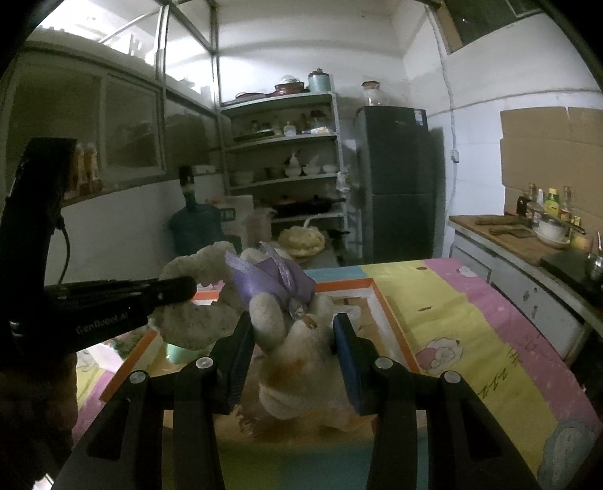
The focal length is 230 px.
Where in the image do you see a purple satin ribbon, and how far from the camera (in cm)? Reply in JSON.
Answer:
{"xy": [278, 282], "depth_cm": 13.0}

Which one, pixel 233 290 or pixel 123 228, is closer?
pixel 233 290

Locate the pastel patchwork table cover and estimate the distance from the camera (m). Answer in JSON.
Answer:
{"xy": [470, 320], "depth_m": 0.233}

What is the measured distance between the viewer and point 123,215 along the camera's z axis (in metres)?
0.692

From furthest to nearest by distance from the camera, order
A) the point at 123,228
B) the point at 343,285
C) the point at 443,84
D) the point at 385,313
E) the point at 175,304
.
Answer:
the point at 443,84
the point at 123,228
the point at 343,285
the point at 385,313
the point at 175,304

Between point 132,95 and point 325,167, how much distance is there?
156.7 centimetres

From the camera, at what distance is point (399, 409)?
5.1 centimetres

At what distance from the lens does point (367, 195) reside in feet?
6.041

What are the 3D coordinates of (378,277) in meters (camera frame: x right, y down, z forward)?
(0.144, 0.035, 0.392)

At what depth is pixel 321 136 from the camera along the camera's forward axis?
175.6 cm

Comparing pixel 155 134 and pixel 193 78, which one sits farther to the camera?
pixel 193 78

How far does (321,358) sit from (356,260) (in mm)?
2283

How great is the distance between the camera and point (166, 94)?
40.08 inches

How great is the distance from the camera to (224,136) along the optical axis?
1.958 m

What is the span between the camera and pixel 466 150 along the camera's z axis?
1.271 meters

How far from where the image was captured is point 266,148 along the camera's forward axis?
2.003 m

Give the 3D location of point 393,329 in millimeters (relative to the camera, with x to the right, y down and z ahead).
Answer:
(104, 78, 227)

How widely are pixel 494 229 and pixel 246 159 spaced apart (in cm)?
205.3

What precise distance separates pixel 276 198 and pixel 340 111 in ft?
3.632
